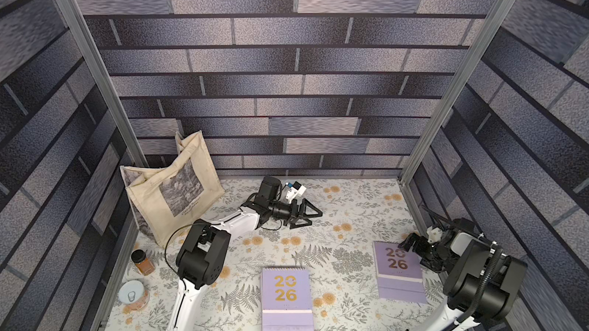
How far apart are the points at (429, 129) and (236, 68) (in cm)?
77.2
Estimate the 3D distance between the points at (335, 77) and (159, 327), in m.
1.012
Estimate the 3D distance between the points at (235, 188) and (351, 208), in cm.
50.9
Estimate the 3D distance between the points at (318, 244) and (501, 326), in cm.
56.6
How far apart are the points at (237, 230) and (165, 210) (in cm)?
38.9
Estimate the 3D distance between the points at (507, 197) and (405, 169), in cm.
50.0
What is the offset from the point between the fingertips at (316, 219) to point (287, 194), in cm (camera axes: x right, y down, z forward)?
-9.6, -8.4, 0.8
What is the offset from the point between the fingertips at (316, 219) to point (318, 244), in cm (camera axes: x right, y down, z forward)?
3.0, 10.4, 11.2
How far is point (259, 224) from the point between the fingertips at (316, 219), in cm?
21.0
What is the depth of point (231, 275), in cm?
94.2
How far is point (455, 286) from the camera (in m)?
0.511
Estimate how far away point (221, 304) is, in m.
0.875
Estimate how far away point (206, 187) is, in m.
1.086
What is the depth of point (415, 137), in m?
1.110
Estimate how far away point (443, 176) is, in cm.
101.4
